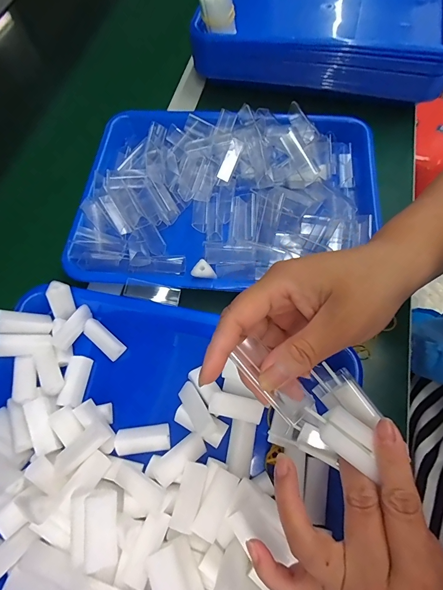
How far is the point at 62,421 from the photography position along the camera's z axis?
0.271 metres

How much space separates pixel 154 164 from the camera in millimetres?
383

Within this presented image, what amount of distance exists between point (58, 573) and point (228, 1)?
0.580m

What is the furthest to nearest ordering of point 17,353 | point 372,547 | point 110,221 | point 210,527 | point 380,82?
1. point 380,82
2. point 110,221
3. point 17,353
4. point 210,527
5. point 372,547

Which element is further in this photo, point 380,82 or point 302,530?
point 380,82

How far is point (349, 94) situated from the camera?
0.423 meters

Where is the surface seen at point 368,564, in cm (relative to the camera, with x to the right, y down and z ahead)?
(7.7, 14.1, 16.9)

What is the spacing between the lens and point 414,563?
0.161m

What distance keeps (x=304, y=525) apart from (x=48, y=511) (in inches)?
6.89

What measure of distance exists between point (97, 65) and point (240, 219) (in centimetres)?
119.8

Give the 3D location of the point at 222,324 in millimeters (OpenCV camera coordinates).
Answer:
(0, 17, 188)

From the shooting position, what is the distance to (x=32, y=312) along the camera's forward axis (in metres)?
0.322

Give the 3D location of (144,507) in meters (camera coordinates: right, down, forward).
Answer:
(-0.059, 0.163, 0.248)

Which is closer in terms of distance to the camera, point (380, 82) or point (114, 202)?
point (114, 202)

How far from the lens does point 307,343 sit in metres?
0.174

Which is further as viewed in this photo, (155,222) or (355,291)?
(155,222)

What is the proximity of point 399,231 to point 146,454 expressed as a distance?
0.265 m

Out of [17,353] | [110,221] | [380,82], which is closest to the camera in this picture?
[17,353]

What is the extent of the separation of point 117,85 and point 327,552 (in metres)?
1.362

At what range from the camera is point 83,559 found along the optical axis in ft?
0.717

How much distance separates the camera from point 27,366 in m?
0.304

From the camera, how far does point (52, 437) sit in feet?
0.883

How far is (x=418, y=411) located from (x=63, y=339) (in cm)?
33.5
